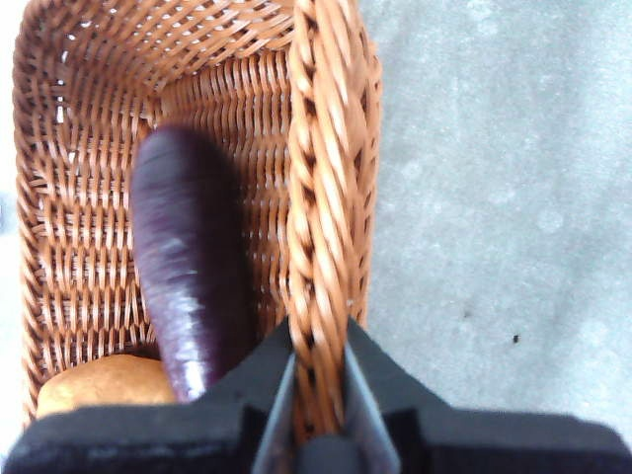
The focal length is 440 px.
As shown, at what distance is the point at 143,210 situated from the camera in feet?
0.626

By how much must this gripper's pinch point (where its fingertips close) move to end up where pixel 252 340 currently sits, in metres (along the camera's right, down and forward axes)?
(-0.031, 0.019, 0.058)

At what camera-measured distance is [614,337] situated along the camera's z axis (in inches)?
7.89

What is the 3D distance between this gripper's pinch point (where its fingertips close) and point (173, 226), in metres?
0.087

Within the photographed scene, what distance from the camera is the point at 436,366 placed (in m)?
0.231

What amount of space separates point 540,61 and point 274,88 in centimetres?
13.7

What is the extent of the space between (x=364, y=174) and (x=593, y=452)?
10.3cm

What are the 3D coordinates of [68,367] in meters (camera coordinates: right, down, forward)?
(-0.123, 0.064, 0.216)

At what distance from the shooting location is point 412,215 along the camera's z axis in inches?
9.72

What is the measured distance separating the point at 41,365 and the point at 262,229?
0.398 feet

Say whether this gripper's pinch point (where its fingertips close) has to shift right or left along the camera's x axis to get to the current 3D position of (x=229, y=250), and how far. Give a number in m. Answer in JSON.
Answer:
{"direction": "left", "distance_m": 0.042}

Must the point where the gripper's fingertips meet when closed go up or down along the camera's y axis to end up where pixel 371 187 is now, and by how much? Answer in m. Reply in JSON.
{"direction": "up", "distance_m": 0.043}

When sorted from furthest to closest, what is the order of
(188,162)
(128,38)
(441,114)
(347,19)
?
(441,114), (128,38), (188,162), (347,19)

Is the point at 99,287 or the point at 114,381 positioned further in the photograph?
the point at 99,287

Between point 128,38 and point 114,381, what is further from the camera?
point 128,38

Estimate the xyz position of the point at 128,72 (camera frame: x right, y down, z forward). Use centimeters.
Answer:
(-10.4, -8.7, 23.8)

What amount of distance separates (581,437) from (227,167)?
0.186 metres

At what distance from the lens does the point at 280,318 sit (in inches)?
7.52

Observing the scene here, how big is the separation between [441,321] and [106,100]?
211 millimetres

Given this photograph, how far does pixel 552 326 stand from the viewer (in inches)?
8.32

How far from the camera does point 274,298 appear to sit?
198 millimetres

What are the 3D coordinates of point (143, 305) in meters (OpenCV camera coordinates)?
(-0.099, 0.039, 0.246)

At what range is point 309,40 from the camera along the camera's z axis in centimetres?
10.9

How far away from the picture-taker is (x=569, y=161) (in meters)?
0.217

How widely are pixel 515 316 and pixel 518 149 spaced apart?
0.084m

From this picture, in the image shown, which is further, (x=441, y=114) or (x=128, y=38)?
(x=441, y=114)

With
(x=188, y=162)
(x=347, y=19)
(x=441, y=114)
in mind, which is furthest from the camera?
(x=441, y=114)
